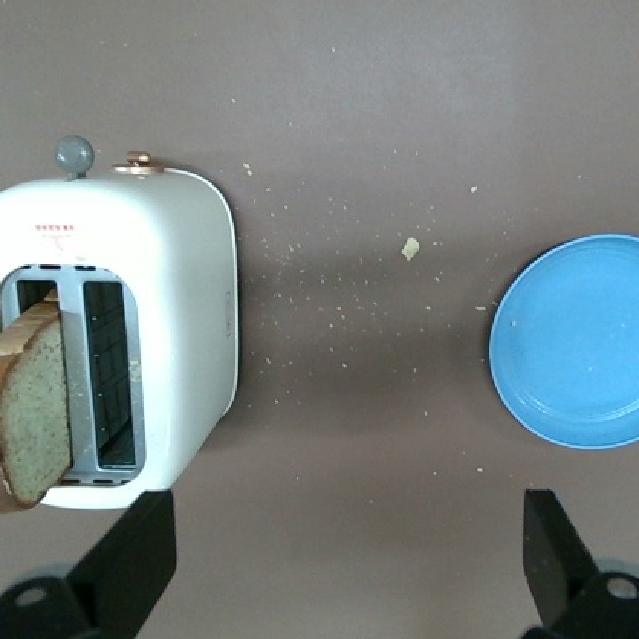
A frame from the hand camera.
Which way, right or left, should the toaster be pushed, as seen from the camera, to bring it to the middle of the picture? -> right
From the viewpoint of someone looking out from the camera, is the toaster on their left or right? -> left
